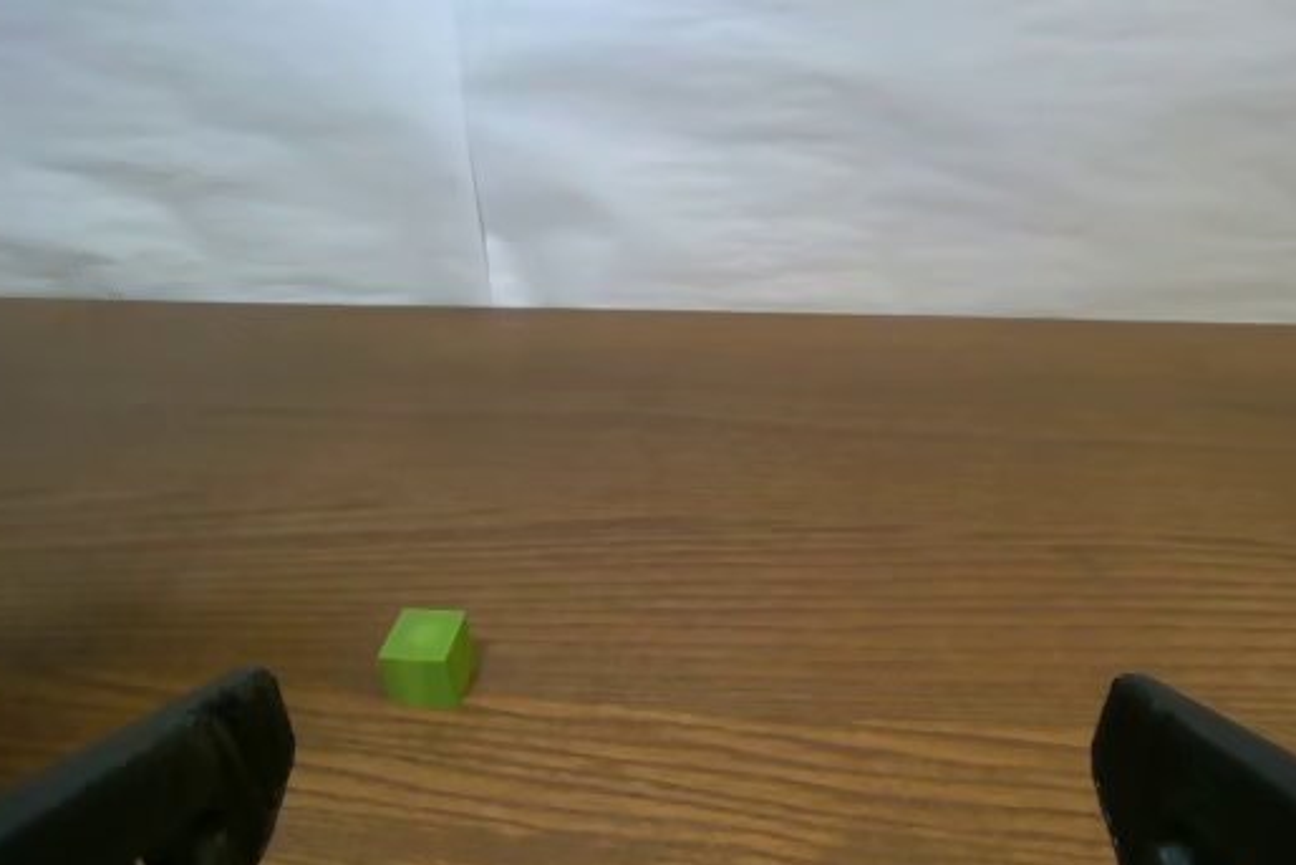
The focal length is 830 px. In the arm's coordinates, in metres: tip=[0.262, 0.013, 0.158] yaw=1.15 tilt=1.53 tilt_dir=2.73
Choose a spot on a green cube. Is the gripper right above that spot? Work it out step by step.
Green cube: at (429, 659)
Where the gripper would land: below the picture
Error right in the picture ≈ -0.101 m
Error up in the picture ≈ 0.153 m
Picture right, in the arm's axes = (cos(yaw), sin(yaw)) = (cos(1.15), sin(1.15)) = (0.408, 0.913)
Picture up, in the arm's axes = (-sin(yaw), cos(yaw)) = (-0.913, 0.408)
Move = error right · picture right + error up · picture up = -0.101 · (0.408, 0.913) + 0.153 · (-0.913, 0.408) = (-0.181, -0.030) m
Goal = tip + move = (0.262, 0.013) + (-0.181, -0.030) = (0.081, -0.017) m
Distance to move = √((-0.181)² + (-0.030)²) = 0.183 m
Lined up (within 0.02 m)? 0.183 ≥ 0.02, so no
